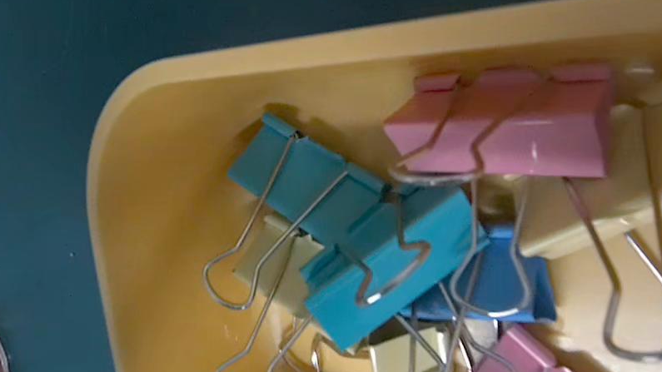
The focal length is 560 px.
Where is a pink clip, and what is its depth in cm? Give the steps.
Location: (549, 111)
Edges: (386, 120), (608, 120)
Apparent span = 608 - 386 = 222 px
True span: about 5.2 cm
Distance = focal length * true span / apparent span = 560 * 5.2 / 222 = 13.1 cm
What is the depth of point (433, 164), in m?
0.148
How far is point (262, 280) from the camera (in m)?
0.203
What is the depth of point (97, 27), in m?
0.263
